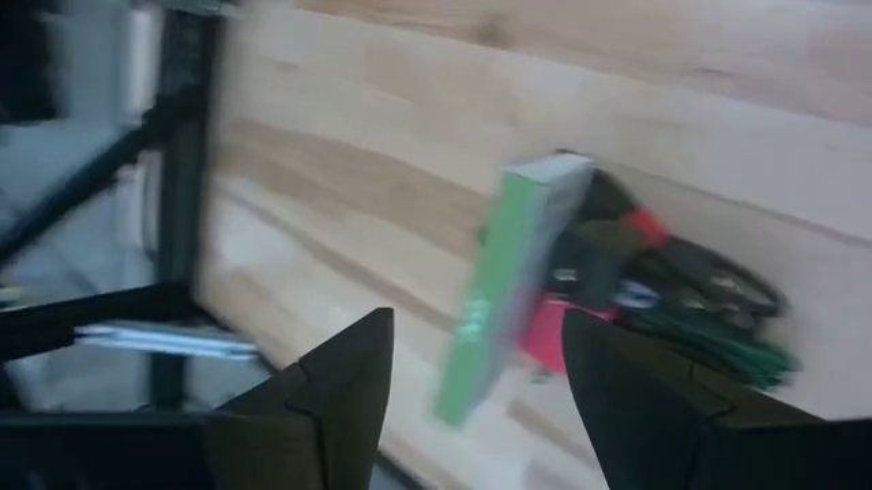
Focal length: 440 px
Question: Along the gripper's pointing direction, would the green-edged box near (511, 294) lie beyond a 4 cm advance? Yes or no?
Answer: yes

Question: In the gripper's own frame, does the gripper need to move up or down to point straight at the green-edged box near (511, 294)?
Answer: down

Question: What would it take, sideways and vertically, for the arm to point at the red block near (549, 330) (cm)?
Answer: right by 4.3 cm, then down by 5.7 cm

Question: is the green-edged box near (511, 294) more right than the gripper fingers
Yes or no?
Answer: yes

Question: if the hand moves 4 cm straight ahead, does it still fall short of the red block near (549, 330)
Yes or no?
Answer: yes

